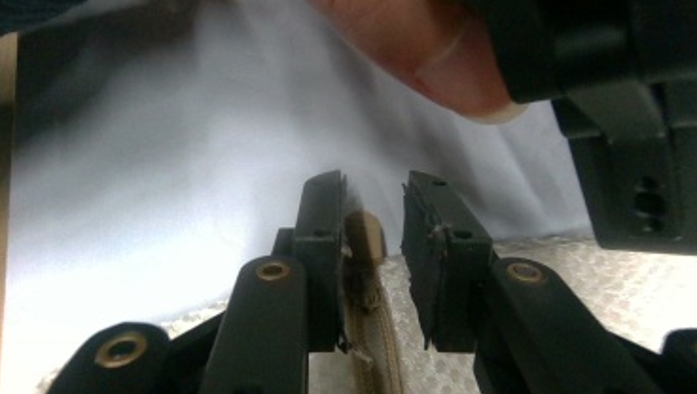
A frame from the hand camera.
Determine whether the point at [468, 169] is positioned at a distance of less than 20cm from the camera. Reply YES or NO.
YES
Does the point at [178, 171] sit beyond the 5cm mark from the camera? Reply YES or NO.
YES
how far the point at [91, 61] from the point at [178, 171]
5.1cm
